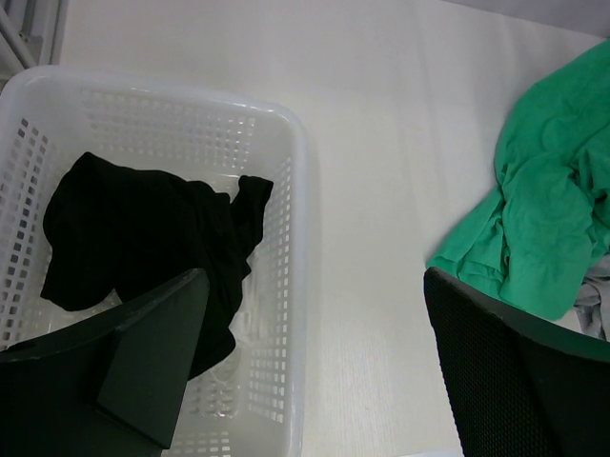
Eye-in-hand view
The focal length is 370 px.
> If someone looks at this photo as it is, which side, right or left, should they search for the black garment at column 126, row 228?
left
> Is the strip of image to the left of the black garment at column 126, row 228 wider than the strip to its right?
no
